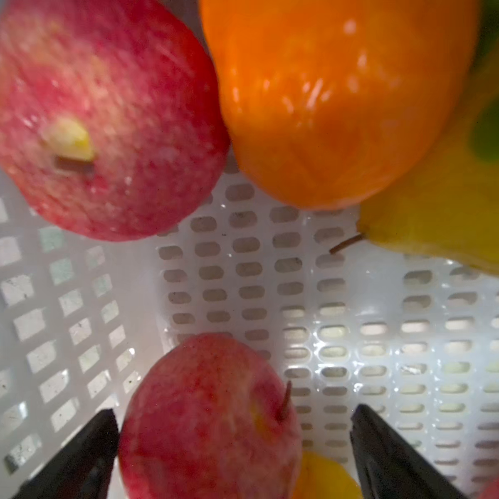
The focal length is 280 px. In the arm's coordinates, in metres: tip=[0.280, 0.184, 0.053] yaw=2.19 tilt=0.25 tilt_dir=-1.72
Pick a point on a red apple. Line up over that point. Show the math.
Red apple: pixel (209, 431)
Spot straight below the gripper: (226, 421)
Gap right in the image ≈ -0.003 m
Gap up in the image ≈ 0.008 m (as if seen from straight overhead; perspective puts the point's pixel below the landing spot)
Image right, in the arm's axes = (cos(yaw), sin(yaw)) = (cos(2.19), sin(2.19)) = (-0.580, 0.814)
Image up, in the arm's axes = (-sin(yaw), cos(yaw)) = (-0.814, -0.580)
Move = gap right · image right + gap up · image up = -0.003 · (-0.580, 0.814) + 0.008 · (-0.814, -0.580) = (-0.005, -0.007) m
New position = tip + move = (0.280, 0.184) + (-0.005, -0.007) = (0.275, 0.177) m
Length of the move = √((-0.005)² + (-0.007)²) = 0.009 m
Lined up before moving (within 0.02 m)? 0.009 < 0.02, so yes
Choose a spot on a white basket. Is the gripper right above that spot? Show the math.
White basket: pixel (429, 345)
Spot straight below the gripper: (226, 421)
Gap right in the image ≈ 0.078 m
Gap up in the image ≈ 0.011 m
Image right, in the arm's axes = (cos(yaw), sin(yaw)) = (cos(2.19), sin(2.19)) = (-0.580, 0.814)
Image up, in the arm's axes = (-sin(yaw), cos(yaw)) = (-0.814, -0.580)
Move = gap right · image right + gap up · image up = 0.078 · (-0.580, 0.814) + 0.011 · (-0.814, -0.580) = (-0.054, 0.057) m
New position = tip + move = (0.280, 0.184) + (-0.054, 0.057) = (0.226, 0.241) m
Length of the move = √((-0.054)² + 0.057²) = 0.079 m
Lined up (within 0.02 m)? 0.079 ≥ 0.02, so no
